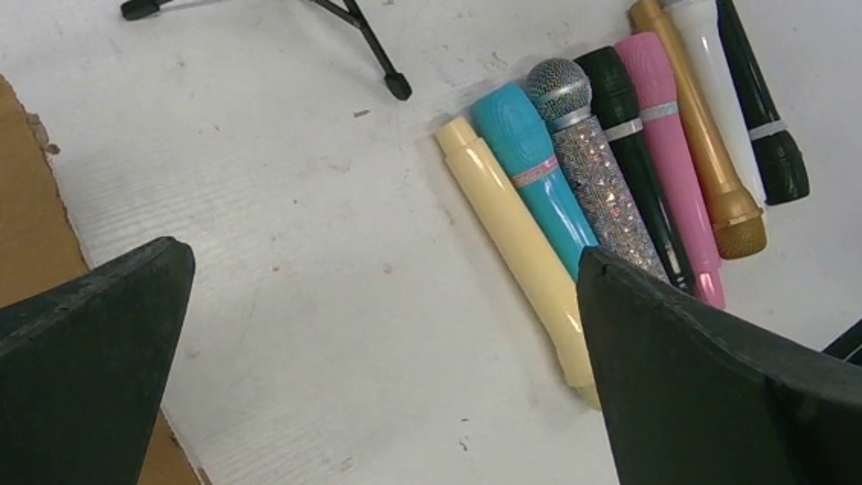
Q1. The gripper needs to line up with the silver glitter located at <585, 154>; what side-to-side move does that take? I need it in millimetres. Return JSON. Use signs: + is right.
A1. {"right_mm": 137}

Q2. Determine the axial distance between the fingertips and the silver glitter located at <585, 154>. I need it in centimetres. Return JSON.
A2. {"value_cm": 24.7}

